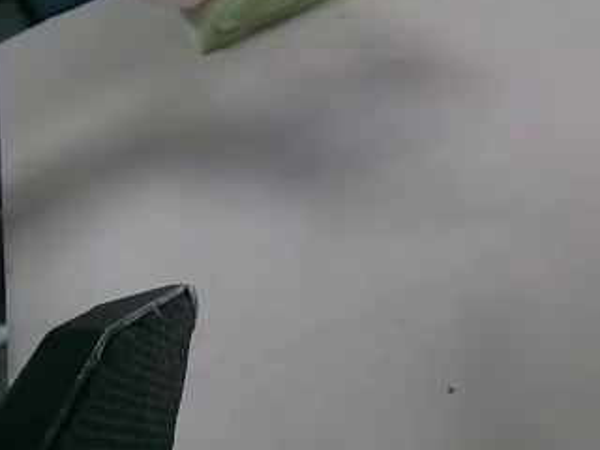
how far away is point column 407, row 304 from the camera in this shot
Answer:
23.0 centimeters.
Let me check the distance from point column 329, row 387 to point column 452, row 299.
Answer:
4.6 centimeters.
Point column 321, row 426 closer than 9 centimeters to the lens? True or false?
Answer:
False.
